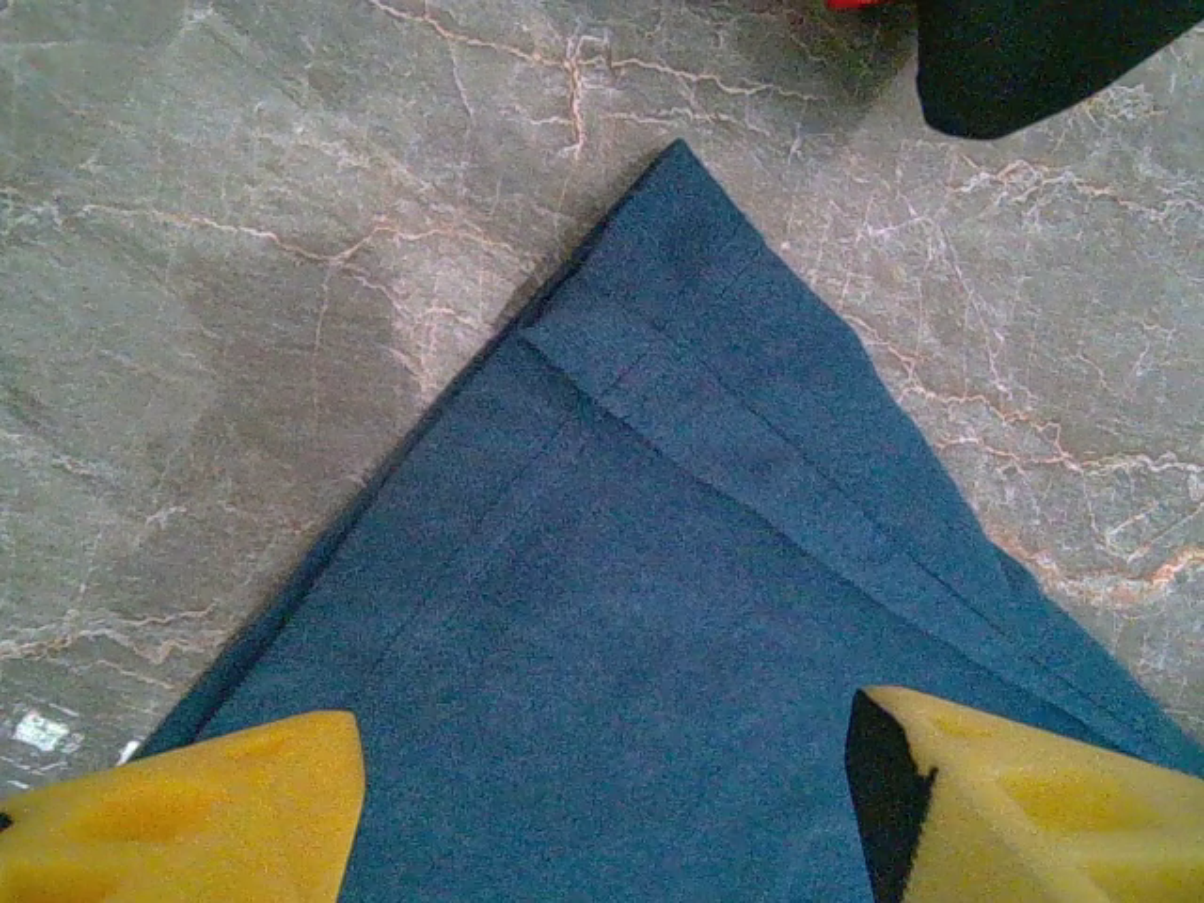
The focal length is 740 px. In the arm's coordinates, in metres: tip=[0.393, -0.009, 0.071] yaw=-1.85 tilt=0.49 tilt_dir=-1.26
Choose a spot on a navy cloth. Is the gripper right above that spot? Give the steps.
Navy cloth: pixel (599, 619)
Spot straight below the gripper: (488, 584)
Gap right in the picture ≈ 0.023 m
Gap up in the picture ≈ -0.011 m
Picture right, in the arm's axes = (cos(yaw), sin(yaw)) = (cos(-1.85), sin(-1.85)) = (-0.276, -0.961)
Picture up, in the arm's axes = (-sin(yaw), cos(yaw)) = (0.961, -0.276)
Move = gap right × picture right + gap up × picture up = 0.023 × (-0.276, -0.961) + (-0.011) × (0.961, -0.276) = (-0.017, -0.019) m
New position = tip + move = (0.393, -0.009) + (-0.017, -0.019) = (0.376, -0.028) m
Length of the move = √((-0.017)² + (-0.019)²) = 0.025 m
Lined up (within 0.02 m)? 0.025 ≥ 0.02, so no
